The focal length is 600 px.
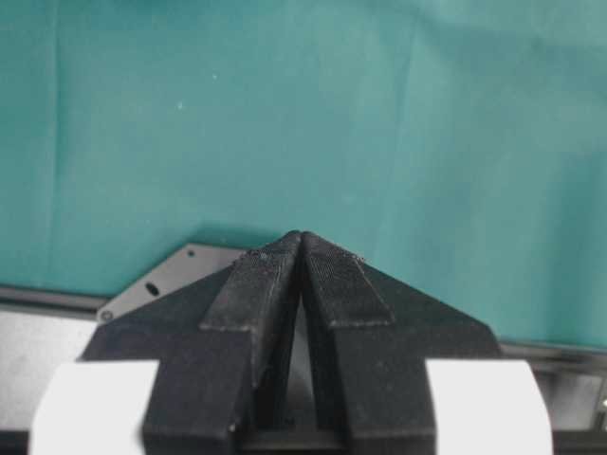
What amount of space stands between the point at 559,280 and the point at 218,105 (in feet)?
0.99

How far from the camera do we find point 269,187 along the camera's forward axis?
0.45 metres

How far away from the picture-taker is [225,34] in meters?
0.43

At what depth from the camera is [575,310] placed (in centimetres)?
49.0

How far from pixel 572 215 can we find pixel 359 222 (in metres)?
0.17

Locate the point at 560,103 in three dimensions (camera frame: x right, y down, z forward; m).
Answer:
(0.201, -0.090, 0.453)

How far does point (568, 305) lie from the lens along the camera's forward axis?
0.49 metres

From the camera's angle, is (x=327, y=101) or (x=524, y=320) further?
(x=524, y=320)

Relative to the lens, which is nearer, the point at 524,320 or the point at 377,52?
the point at 377,52

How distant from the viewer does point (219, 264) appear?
445 mm

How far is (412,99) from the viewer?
0.44 meters

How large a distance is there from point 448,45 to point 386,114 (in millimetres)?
66

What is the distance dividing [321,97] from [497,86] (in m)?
0.13

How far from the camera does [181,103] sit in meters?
0.43

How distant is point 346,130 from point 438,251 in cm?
12.0

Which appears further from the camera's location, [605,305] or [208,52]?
[605,305]

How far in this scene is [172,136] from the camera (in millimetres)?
439

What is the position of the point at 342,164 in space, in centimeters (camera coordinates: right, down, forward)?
(3.7, -4.4, 45.2)

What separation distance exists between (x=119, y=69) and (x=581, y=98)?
0.34m

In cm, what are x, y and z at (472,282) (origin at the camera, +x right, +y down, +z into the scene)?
(14.3, 4.7, 48.0)

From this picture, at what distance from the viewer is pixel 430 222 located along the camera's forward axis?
46.7 centimetres
